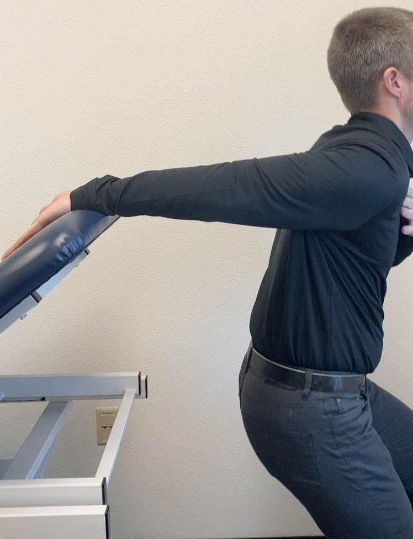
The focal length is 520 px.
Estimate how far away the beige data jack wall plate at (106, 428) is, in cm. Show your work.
Edge pixels: (104, 407), (104, 445)
Real size ≈ 12.1 cm
Size in pixels = 445 - 407 = 38 px
Depth = focal length × real size / size in pixels = 520 × 12.1 / 38 = 165.6 cm
